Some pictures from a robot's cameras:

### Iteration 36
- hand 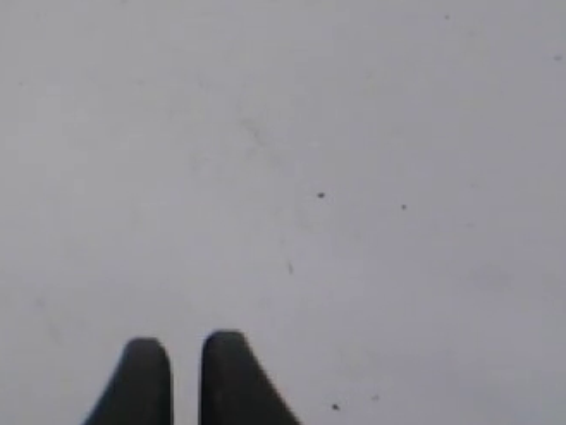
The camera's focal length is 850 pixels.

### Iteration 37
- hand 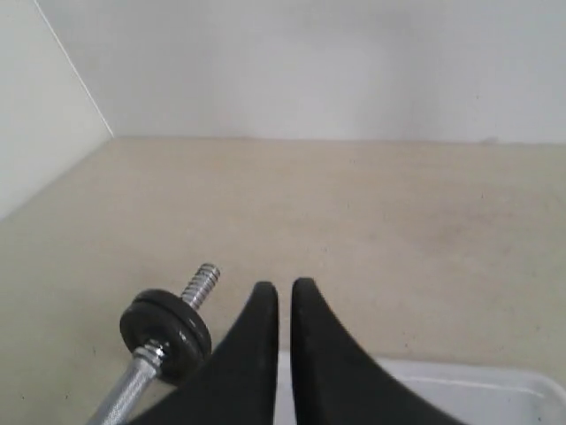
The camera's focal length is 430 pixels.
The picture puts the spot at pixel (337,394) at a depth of 0.067m.
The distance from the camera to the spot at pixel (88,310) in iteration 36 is 0.184m.
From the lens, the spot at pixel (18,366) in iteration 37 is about 0.520m away.
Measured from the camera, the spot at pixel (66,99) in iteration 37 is 0.877m away.
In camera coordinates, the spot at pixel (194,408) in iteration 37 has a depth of 0.064m.
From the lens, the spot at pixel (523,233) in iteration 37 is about 0.464m away.
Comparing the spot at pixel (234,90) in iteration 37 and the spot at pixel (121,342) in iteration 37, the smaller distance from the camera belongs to the spot at pixel (121,342) in iteration 37.
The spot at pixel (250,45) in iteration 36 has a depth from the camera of 0.206m.
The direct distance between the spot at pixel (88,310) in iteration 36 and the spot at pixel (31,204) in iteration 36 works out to 0.029m.
